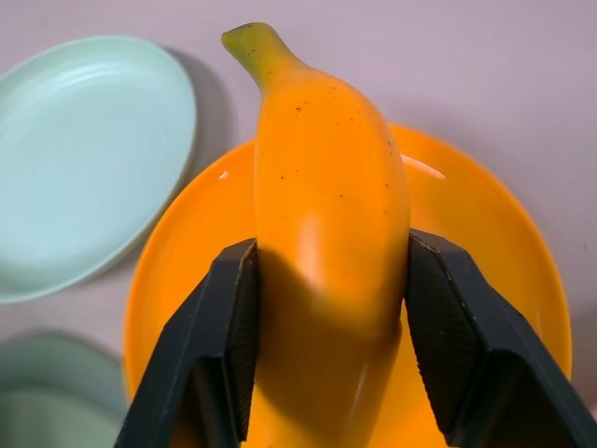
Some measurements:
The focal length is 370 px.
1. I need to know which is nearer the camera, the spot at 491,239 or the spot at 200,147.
The spot at 491,239.
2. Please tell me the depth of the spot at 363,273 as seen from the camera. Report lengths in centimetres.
8 centimeters.
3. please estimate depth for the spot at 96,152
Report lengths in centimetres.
25 centimeters.
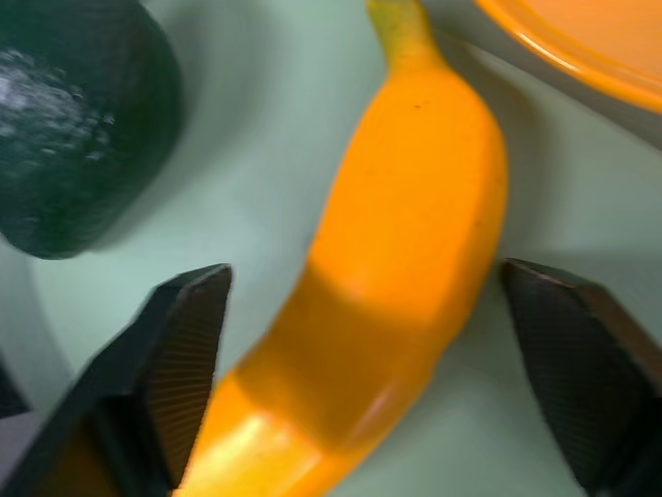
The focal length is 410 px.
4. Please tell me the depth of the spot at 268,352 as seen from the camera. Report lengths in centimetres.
9 centimeters.
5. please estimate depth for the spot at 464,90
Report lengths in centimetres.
9 centimeters.
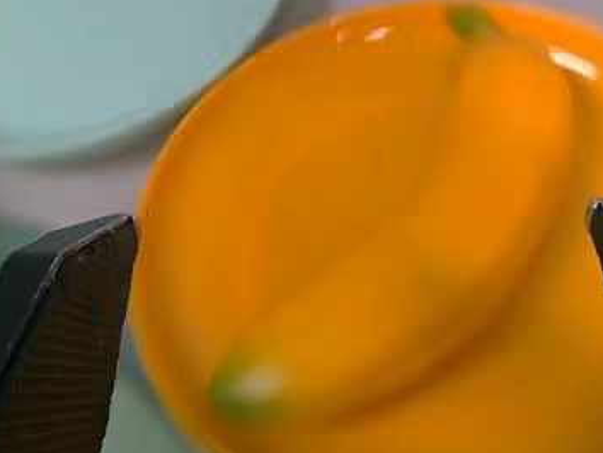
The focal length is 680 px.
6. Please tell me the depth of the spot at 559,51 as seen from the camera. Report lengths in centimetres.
24 centimeters.
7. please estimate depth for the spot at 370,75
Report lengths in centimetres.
26 centimeters.
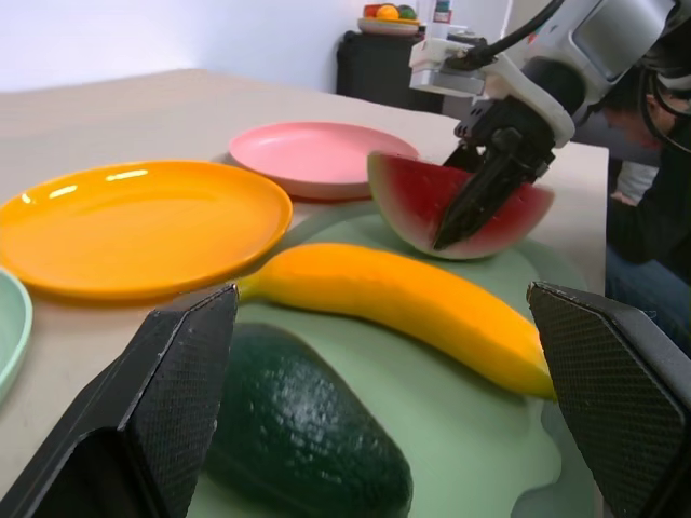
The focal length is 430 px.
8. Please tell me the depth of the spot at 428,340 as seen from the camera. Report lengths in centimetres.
22 centimeters.
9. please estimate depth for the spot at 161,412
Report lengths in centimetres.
6 centimeters.
